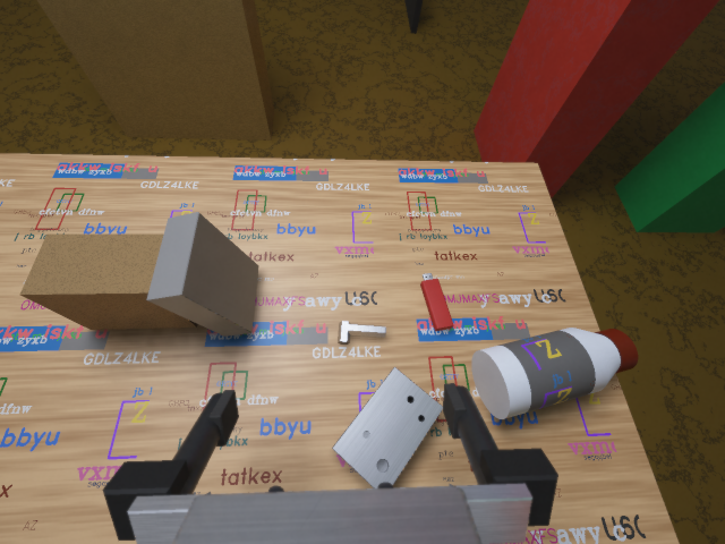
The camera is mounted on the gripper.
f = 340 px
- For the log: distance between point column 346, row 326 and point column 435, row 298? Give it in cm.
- about 7.5 cm
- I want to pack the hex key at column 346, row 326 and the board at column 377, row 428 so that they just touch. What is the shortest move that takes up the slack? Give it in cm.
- about 2.5 cm
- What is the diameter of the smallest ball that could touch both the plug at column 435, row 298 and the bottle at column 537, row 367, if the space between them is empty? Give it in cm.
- about 2.8 cm
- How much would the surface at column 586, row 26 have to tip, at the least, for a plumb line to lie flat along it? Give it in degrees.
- about 0°
